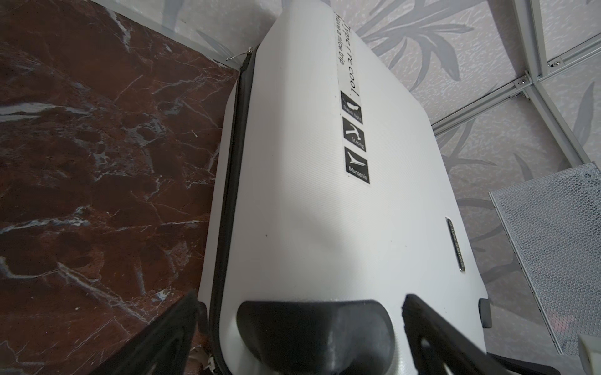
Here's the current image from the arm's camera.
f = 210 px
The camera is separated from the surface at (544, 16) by 0.445 m.
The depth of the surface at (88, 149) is 0.234 m.
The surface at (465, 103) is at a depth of 0.677 m.
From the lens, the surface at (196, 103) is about 0.334 m away.
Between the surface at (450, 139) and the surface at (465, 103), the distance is 0.113 m.
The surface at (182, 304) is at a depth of 0.086 m.
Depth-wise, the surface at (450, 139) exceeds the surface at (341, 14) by 0.345 m.
